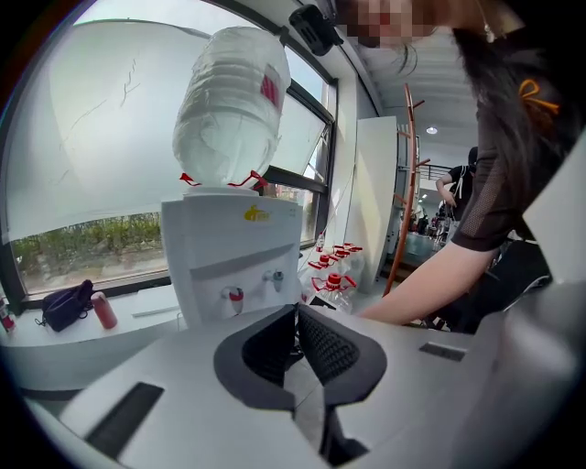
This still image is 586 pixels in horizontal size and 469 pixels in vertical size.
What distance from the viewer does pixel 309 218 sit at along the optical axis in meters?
1.582

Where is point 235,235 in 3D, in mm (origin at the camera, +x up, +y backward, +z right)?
(1, -215, -97)

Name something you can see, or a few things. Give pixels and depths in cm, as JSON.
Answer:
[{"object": "dispenser", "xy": [228, 247], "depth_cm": 20.9}]

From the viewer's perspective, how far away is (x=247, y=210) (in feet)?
0.726

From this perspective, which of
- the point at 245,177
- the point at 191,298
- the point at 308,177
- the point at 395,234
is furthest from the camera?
the point at 395,234

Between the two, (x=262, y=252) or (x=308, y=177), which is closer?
(x=262, y=252)

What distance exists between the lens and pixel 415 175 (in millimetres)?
562

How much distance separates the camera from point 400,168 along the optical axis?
1.199 metres

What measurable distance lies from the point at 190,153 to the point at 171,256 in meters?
0.192

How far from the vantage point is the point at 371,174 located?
3.926ft

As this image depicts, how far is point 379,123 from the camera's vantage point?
1.028m

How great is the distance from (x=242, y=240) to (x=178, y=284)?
4.73 inches

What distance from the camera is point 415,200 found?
1158 mm

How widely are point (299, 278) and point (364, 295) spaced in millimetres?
908

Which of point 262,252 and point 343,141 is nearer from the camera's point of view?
point 262,252

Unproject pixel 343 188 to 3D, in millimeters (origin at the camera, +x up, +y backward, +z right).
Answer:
(517, -1396, 521)

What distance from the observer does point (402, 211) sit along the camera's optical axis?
1356 millimetres

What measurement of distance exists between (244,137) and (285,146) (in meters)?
0.963
